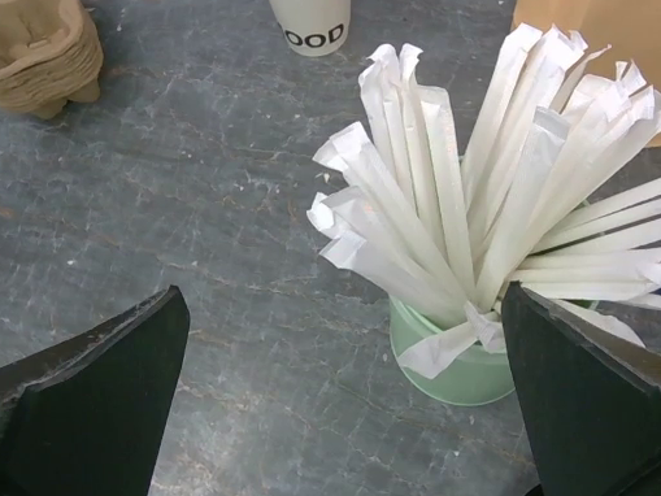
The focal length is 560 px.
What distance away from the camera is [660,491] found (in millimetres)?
74

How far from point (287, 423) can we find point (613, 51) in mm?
325

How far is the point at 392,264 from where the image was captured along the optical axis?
0.22 meters

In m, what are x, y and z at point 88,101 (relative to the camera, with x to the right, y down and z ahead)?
(-0.227, -0.138, 0.531)

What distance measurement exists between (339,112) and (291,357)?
22.0 cm

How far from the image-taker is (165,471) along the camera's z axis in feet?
1.29

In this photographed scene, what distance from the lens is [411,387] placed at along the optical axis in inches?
15.53

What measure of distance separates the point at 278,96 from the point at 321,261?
17.0 centimetres

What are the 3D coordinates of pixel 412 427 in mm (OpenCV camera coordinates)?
(56, 123, 384)

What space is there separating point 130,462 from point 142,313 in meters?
0.03

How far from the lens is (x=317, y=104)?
1.649ft

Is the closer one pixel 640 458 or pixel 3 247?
pixel 640 458

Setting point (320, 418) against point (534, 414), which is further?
point (320, 418)

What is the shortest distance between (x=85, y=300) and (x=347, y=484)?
0.25 meters

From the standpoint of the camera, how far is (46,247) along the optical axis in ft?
1.56

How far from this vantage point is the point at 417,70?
1.658 feet

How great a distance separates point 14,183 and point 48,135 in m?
0.05

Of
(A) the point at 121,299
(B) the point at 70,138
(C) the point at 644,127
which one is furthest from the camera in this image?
(B) the point at 70,138

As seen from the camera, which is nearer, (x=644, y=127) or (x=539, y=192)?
(x=644, y=127)

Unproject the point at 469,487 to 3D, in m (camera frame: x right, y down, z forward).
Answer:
(0.091, 0.156, 0.365)

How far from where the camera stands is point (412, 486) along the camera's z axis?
1.212 feet

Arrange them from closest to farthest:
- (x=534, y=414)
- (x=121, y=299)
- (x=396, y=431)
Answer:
(x=534, y=414) → (x=396, y=431) → (x=121, y=299)

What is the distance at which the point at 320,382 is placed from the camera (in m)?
0.40
